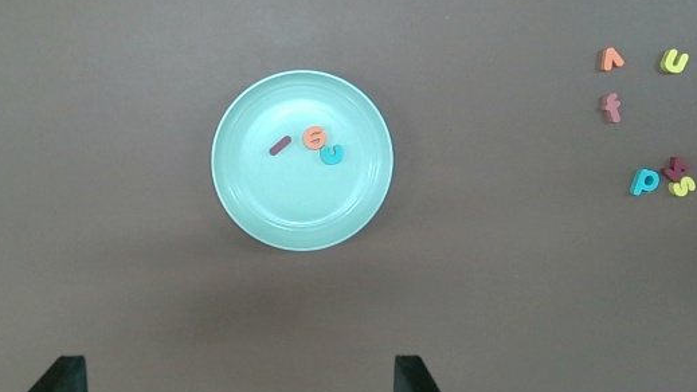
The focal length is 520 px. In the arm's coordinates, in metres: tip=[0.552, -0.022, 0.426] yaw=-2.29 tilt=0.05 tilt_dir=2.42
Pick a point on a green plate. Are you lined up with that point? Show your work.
Green plate: at (300, 203)
Spot straight below the gripper: (266, 172)
Gap right in the image ≈ 0.037 m
Gap up in the image ≈ -0.036 m
Image right, in the arm's axes = (cos(yaw), sin(yaw)) = (cos(-2.29), sin(-2.29)) = (-0.659, -0.752)
Image up, in the arm's axes = (-sin(yaw), cos(yaw)) = (0.752, -0.659)
Move = gap right × image right + gap up × image up = 0.037 × (-0.659, -0.752) + (-0.036) × (0.752, -0.659) = (-0.051, -0.004) m
Target = tip + move = (0.552, -0.022) + (-0.051, -0.004) = (0.501, -0.026) m
Length of the move = √((-0.051)² + (-0.004)²) = 0.051 m
Lined up (within 0.02 m)? 0.051 ≥ 0.02, so no
